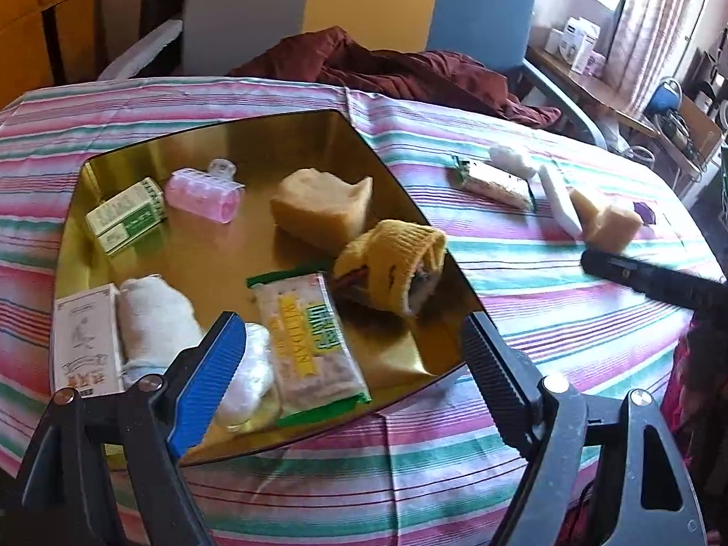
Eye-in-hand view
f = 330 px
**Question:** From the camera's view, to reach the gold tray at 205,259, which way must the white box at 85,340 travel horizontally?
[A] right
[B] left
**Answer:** [A]

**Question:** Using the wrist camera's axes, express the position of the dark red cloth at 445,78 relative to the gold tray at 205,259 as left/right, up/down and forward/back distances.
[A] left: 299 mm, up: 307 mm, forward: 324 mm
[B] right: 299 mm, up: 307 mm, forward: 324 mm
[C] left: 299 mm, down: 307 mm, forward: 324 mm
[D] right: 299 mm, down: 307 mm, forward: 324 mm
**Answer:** [B]

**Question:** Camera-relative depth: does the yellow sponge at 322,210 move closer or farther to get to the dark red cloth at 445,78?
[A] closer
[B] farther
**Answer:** [B]

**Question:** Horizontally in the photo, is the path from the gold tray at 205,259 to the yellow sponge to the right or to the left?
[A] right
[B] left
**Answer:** [A]

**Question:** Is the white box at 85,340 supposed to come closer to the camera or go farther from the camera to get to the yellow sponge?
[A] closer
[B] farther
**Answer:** [B]

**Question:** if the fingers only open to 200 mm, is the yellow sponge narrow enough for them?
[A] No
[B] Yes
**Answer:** [B]

